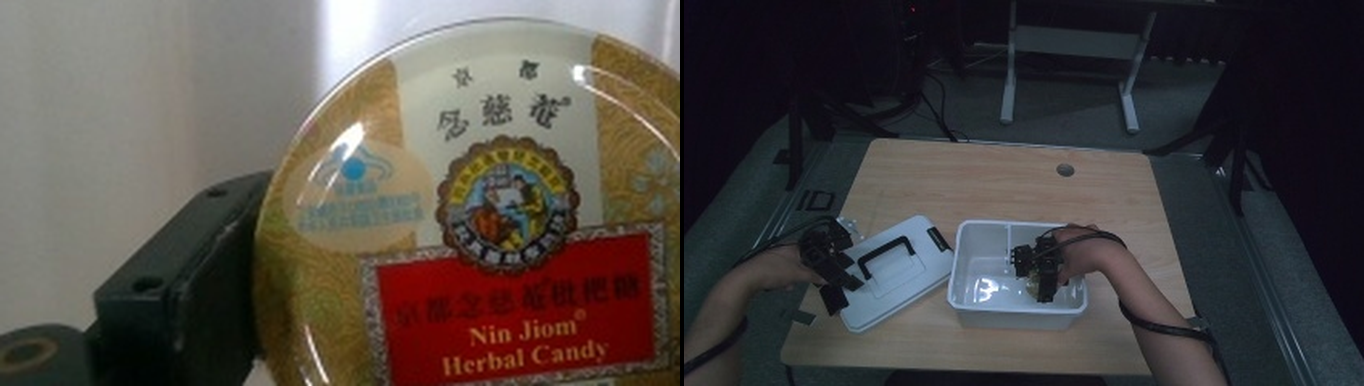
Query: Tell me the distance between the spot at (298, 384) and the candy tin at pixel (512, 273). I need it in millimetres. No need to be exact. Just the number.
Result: 32
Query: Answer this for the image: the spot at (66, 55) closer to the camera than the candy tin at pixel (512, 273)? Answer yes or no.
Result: no
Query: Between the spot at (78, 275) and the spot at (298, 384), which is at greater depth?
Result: spot at (78, 275)
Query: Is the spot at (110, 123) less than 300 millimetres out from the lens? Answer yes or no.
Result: yes
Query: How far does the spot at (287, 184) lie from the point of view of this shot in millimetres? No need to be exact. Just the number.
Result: 80
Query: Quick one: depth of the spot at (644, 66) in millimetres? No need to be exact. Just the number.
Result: 71
